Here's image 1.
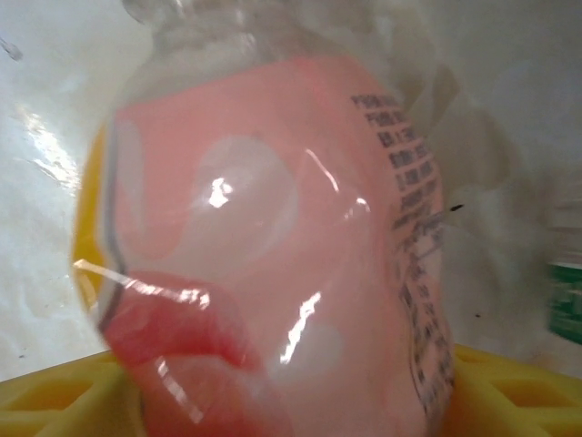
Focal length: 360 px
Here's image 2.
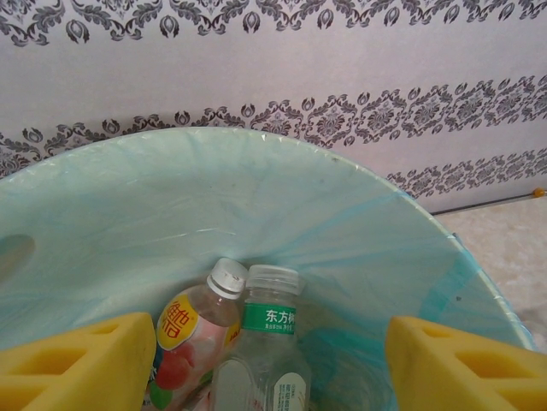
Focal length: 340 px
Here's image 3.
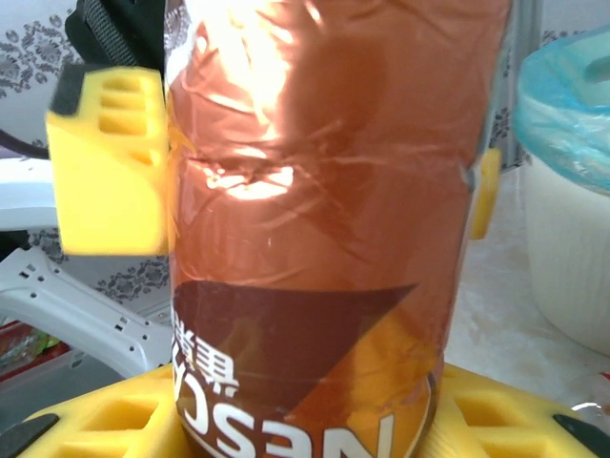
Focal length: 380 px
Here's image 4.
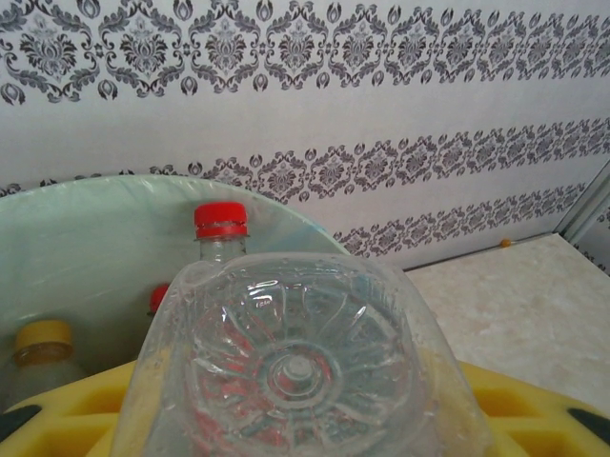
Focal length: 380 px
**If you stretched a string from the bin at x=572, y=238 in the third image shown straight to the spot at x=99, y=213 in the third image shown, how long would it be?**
Just about 42.8 cm.

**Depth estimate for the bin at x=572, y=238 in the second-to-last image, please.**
Maybe 37.3 cm.

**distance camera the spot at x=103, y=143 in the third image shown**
Depth: 8.1 cm.

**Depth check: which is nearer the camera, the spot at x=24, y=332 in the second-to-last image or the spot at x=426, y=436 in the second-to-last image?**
The spot at x=426, y=436 in the second-to-last image is the nearer one.

